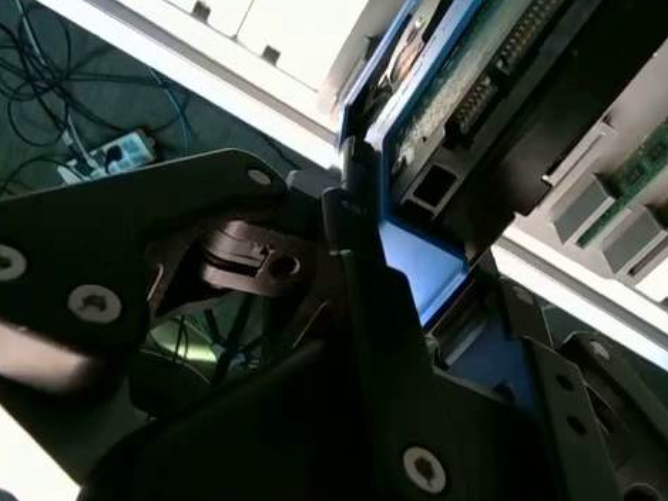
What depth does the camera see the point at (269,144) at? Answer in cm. 122.0 cm
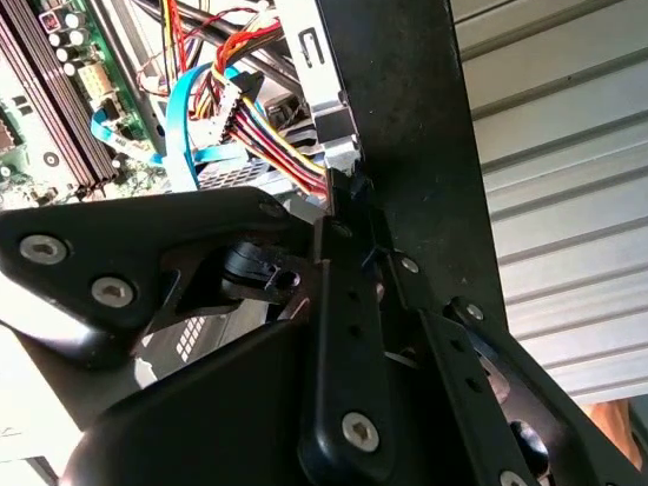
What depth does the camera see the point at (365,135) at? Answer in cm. 14.8 cm
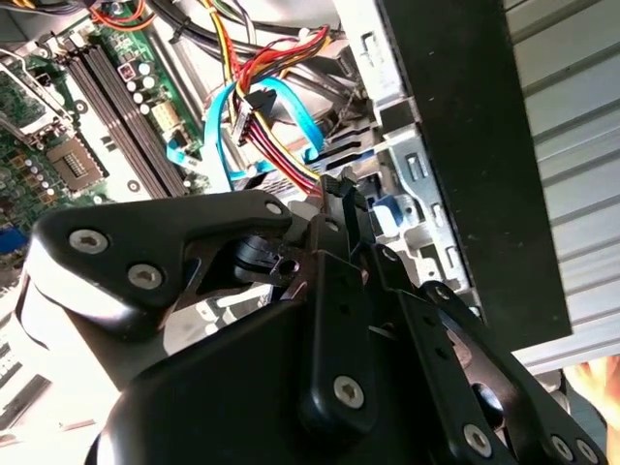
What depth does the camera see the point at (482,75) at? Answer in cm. 12.8 cm
